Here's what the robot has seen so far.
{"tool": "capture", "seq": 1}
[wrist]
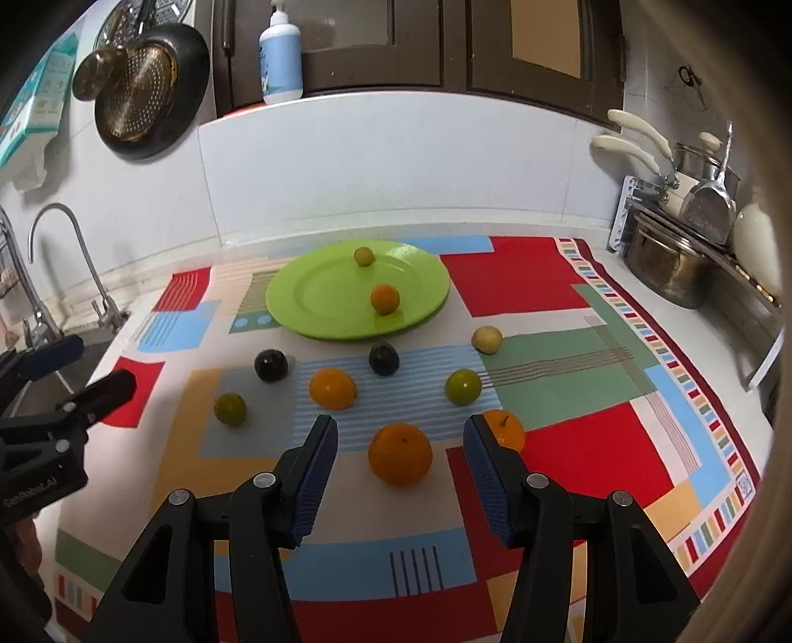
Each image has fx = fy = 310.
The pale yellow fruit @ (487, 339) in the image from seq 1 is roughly 3cm across.
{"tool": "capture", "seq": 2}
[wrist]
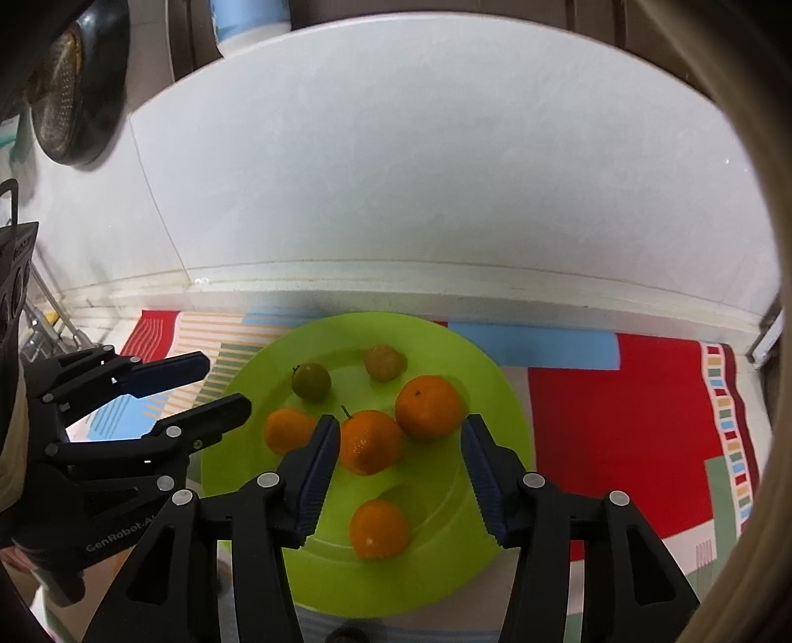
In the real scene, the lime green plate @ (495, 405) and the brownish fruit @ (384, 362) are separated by 8cm, point to point.
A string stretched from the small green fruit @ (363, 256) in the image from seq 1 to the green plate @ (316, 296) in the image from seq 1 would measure 9cm.
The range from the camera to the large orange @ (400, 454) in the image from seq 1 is 17cm.
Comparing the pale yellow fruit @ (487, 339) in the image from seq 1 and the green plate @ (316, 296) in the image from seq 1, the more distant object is the green plate.
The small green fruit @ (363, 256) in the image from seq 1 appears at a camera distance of 39cm.
